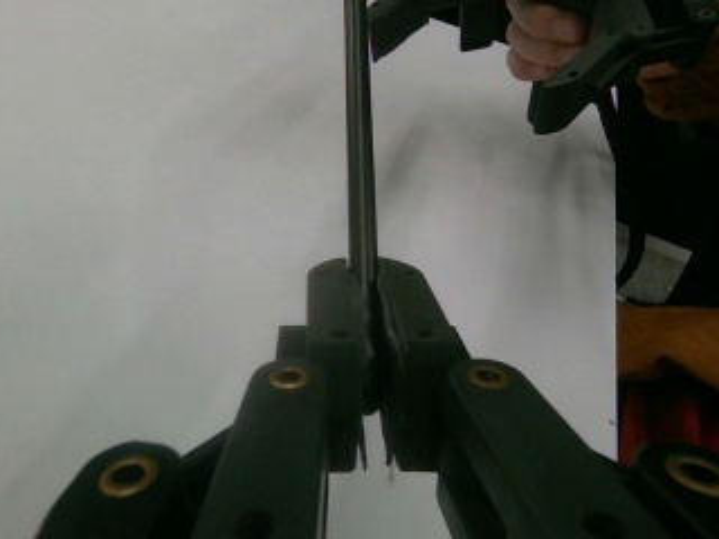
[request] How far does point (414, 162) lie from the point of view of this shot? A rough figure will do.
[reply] Around 0.32 m.
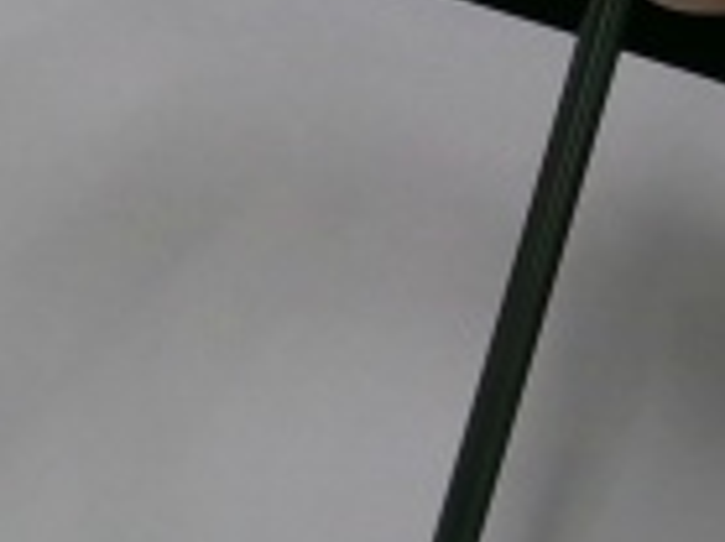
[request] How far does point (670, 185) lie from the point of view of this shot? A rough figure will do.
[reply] Around 0.46 m.
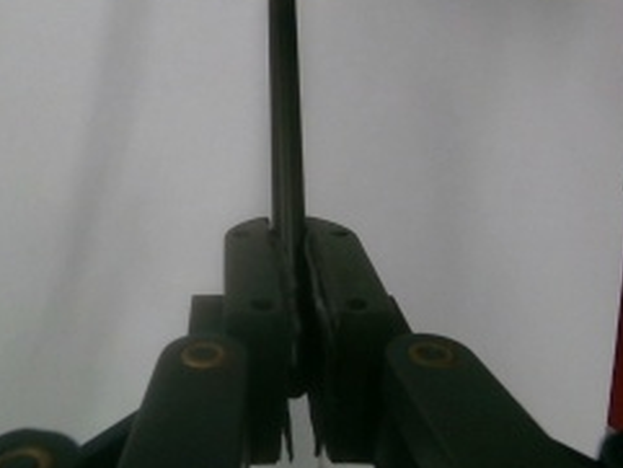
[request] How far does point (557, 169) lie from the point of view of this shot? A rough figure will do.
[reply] Around 0.20 m.
